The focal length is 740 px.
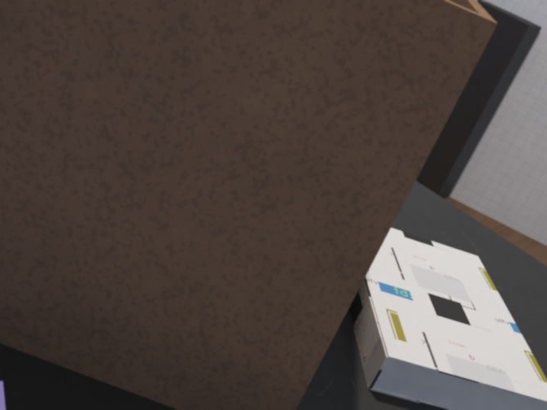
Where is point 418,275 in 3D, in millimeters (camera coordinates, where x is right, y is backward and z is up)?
(103, -520, -50)

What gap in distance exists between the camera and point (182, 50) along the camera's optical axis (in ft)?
0.930

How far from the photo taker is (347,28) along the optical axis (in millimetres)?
274

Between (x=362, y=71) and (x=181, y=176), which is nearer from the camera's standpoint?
(x=362, y=71)

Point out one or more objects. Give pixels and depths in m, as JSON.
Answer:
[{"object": "book", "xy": [442, 332], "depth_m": 0.463}]

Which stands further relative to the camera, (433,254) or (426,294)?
(433,254)

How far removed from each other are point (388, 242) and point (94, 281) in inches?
10.81

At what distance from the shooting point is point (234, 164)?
0.301 m

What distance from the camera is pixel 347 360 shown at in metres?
0.444

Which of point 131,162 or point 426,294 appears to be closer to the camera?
point 131,162

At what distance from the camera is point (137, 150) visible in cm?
30.2

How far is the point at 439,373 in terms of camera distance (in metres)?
0.427

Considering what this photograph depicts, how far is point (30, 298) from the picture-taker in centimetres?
33.8

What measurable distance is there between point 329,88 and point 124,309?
0.138m

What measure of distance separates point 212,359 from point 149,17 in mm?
156

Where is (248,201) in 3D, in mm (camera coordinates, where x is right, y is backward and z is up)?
(-10, -307, 2)

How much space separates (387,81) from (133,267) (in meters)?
0.136

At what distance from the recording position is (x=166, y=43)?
0.283 m
